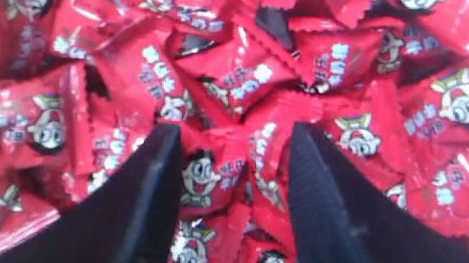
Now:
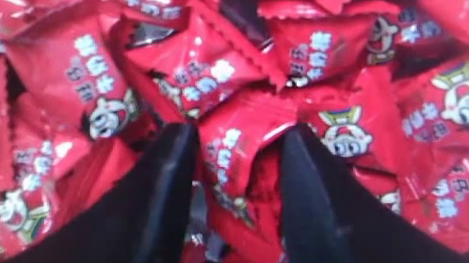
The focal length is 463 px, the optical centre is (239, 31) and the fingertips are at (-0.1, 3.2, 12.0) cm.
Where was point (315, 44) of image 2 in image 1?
[336, 54]
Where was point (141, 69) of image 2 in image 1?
[191, 75]
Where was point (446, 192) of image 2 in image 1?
[444, 182]
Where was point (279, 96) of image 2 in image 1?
[308, 94]
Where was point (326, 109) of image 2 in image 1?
[342, 115]
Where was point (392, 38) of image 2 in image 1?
[398, 50]
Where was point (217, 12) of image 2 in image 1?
[254, 25]
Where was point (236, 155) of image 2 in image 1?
[271, 144]
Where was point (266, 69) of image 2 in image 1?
[298, 71]
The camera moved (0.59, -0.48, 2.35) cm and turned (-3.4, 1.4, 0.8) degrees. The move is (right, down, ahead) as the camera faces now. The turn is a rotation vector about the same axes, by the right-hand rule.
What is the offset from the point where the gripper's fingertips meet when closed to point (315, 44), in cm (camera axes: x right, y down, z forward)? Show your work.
Match in image 1: (336, 54)
Lens distortion: small
With the camera's turn undone = (336, 54) rotated by (3.4, -1.4, -0.8) degrees = (324, 25)
Parallax in y = 25 - 44 = -19 px
Pixels from centre = 25 - 31 = -6 px
Depth = (focal length * move down - pixels from centre * move ahead) / parallax = (463 * (-0.48) - (-6) * 2.35) / (-19) = (-222.24 - (-14.1)) / (-19) = -208.14 / (-19) = 11.0 cm
Right of the camera = (x - centre x) * depth / focal length = (315 - 239) * 11.0 / 463 = 1.8 cm
Down from the camera = (y - centre y) * depth / focal length = (44 - 31) * 11.0 / 463 = 0.3 cm
From the fingertips = (right, down, depth) - fingertips = (1.8, 0.3, 11.0) - (-0.1, 3.2, 12.0) = (1.9, -2.9, -1.0) cm
Between the fingers? no
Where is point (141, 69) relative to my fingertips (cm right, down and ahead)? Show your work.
Match in image 1: (191, 75)
Lens distortion: small
With the camera's turn undone = (191, 75) rotated by (3.4, -1.4, -0.8) degrees = (180, 48)
Parallax in x = 180 - 141 = 39 px
Pixels from centre = 180 - 239 = -59 px
Depth = (focal length * move right - pixels from centre * move ahead) / parallax = (463 * 0.59 - (-59) * 2.35) / 39 = (273.17 - (-138.65)) / 39 = 411.82 / 39 = 10.6 cm
Right of the camera = (x - centre x) * depth / focal length = (141 - 239) * 10.6 / 463 = -2.2 cm
Down from the camera = (y - centre y) * depth / focal length = (69 - 31) * 10.6 / 463 = 0.9 cm
From the fingertips = (right, down, depth) - fingertips = (-2.2, 0.9, 10.6) - (-0.1, 3.2, 12.0) = (-2.1, -2.3, -1.4) cm
Between the fingers? no
